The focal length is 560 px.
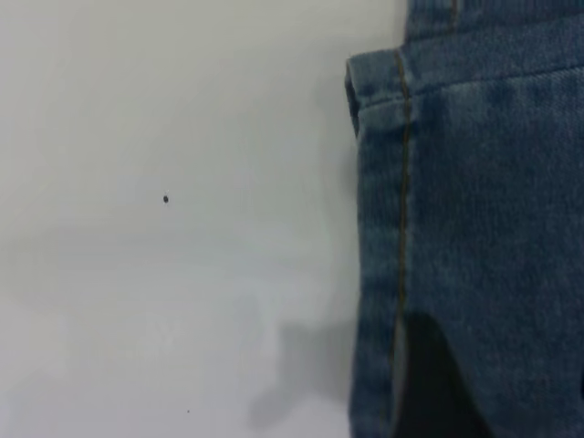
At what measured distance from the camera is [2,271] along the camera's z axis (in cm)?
22.4

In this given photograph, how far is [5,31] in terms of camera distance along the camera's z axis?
239 millimetres

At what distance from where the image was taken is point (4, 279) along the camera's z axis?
22.3 cm

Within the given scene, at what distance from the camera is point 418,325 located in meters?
0.119

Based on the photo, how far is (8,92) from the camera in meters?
0.235

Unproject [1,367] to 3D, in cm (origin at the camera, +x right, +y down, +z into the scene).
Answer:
(-11.6, 5.6, 22.1)

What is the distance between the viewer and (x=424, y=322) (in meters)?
0.121

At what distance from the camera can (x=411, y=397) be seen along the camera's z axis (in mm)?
91

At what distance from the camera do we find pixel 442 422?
84 mm
